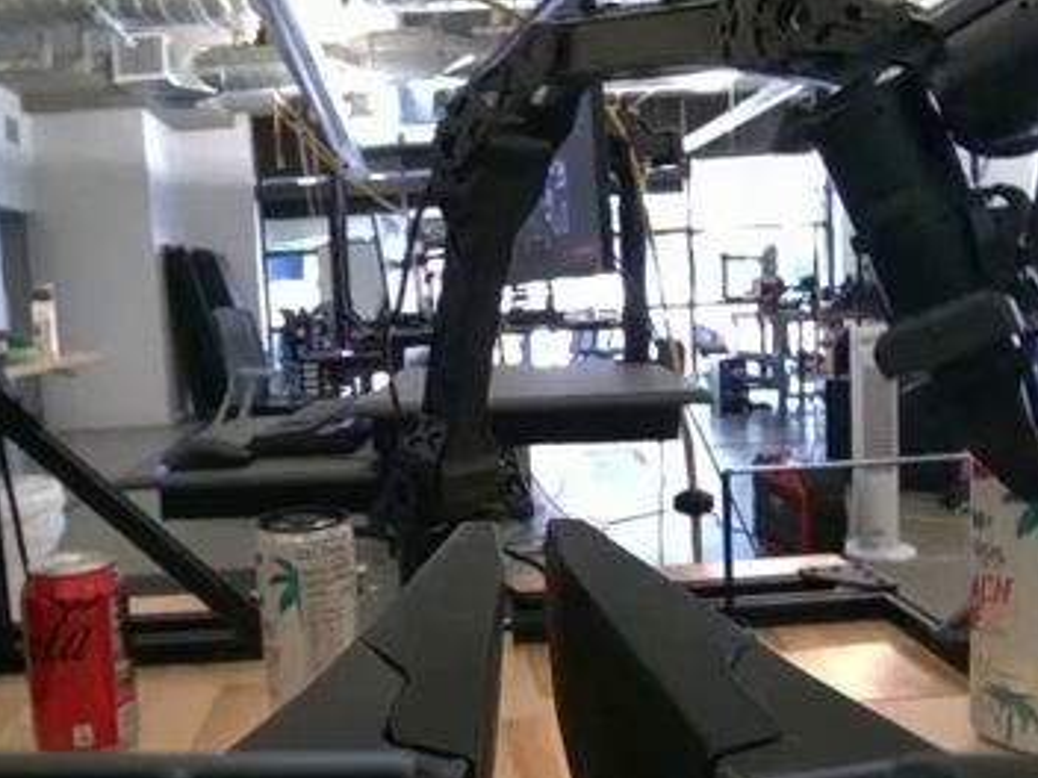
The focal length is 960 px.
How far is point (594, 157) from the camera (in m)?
1.136
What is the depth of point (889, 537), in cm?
416.6
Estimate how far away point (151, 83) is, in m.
5.101
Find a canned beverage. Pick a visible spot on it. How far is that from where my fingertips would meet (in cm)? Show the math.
Where the fingertips would meet: at (532, 555), depth ≈ 10.9 cm
Canned beverage: at (78, 655), depth ≈ 58.3 cm
Forward = object depth - fingertip depth = 58.3 - 10.9 = 47.4 cm
Right of the fingertips ≈ -23.2 cm
Down from the fingertips ≈ 14.3 cm
Total distance = √(forward² + right² + down²) = √(47.4² + (-23.2)² + 14.3²) = 54.7 cm
